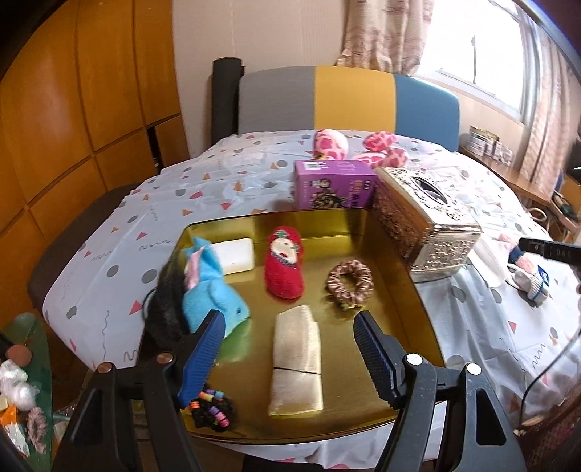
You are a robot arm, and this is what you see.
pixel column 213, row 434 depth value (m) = 0.151
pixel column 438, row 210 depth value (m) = 0.228
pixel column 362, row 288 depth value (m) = 0.251
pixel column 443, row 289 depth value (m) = 0.264
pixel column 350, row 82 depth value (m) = 0.772
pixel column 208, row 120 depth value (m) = 1.204
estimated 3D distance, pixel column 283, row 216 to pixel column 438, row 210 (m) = 0.215
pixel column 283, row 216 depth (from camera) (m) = 0.321
